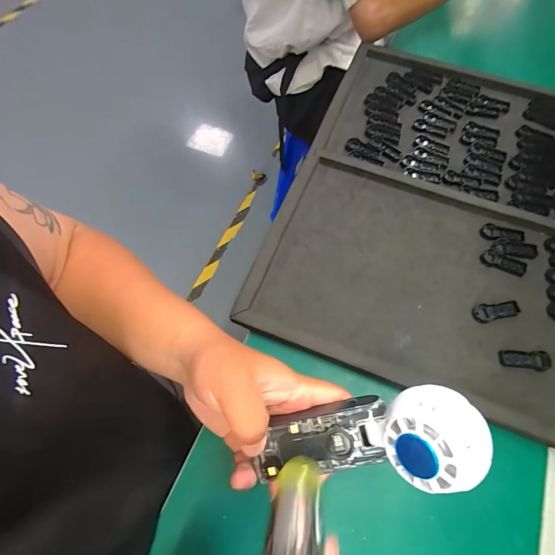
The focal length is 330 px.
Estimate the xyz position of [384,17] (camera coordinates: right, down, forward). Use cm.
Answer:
(17.9, -43.1, 54.8)

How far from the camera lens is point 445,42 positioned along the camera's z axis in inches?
25.10

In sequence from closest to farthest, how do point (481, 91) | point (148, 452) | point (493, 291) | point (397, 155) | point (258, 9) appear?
point (148, 452), point (493, 291), point (397, 155), point (481, 91), point (258, 9)

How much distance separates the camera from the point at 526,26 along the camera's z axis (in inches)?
28.15

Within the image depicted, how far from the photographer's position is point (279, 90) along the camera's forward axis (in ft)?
2.719

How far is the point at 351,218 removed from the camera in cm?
44.9

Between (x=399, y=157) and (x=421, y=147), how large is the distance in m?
0.042

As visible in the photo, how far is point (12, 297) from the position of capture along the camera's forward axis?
227 millimetres

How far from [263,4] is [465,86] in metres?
0.450

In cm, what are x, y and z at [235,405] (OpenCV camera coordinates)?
(-2.9, 9.1, 23.0)

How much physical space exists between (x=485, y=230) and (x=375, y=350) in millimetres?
235

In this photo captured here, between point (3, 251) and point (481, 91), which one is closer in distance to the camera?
point (3, 251)

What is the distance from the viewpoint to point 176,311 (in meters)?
0.317

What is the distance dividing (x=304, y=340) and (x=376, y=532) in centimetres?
19.7

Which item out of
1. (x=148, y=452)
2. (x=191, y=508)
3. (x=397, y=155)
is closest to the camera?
(x=148, y=452)

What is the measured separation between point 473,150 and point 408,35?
28.7cm

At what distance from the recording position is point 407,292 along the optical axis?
0.398 meters

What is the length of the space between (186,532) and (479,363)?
361 mm

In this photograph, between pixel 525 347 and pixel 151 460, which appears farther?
pixel 525 347

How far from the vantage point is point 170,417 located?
372mm

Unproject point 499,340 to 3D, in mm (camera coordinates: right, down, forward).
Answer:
(262, 74, 373)

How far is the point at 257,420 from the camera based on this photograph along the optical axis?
0.747ft

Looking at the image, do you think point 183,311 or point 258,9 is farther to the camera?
point 258,9
